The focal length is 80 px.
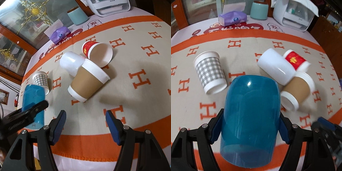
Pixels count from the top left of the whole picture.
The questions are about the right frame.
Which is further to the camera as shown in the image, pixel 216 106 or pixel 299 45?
pixel 299 45

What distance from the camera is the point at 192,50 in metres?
0.22

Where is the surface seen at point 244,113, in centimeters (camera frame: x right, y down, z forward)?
(-1.2, 3.0, 8.0)

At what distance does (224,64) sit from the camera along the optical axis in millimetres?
217

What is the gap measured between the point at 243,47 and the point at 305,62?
0.668 ft

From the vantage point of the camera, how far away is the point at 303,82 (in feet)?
0.54

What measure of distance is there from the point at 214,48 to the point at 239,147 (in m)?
0.29

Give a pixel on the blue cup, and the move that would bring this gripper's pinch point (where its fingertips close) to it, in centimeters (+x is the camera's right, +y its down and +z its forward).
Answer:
(250, 118), offset (0.7, -0.7, -5.1)

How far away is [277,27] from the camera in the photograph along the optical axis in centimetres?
38.0

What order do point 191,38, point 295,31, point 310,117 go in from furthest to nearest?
point 295,31 > point 191,38 > point 310,117

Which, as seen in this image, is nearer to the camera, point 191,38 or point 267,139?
point 267,139

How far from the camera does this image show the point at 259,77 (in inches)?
3.98

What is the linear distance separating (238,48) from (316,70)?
334 mm

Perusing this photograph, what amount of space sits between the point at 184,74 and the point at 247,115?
0.833 ft

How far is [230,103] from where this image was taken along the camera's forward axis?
0.304 ft

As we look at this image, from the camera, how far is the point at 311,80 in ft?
0.54

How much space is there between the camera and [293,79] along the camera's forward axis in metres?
0.18

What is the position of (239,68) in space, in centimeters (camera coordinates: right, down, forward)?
(-4.7, -4.8, 22.0)
